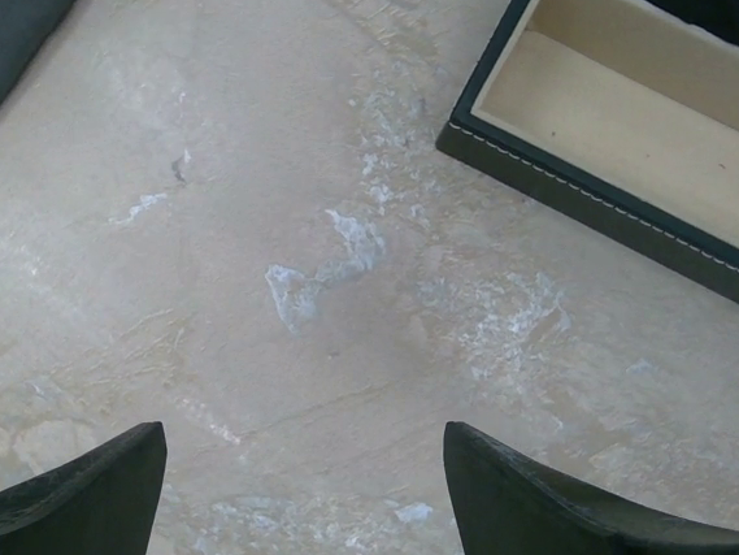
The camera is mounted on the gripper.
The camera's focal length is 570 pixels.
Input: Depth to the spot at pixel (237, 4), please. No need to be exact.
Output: 25 centimeters
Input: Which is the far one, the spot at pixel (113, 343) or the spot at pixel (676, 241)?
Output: The spot at pixel (113, 343)
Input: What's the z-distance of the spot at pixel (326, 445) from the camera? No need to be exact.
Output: 26 centimeters
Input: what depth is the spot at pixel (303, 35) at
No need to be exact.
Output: 25 centimeters
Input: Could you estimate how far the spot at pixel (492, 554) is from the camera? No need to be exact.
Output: 11 centimeters
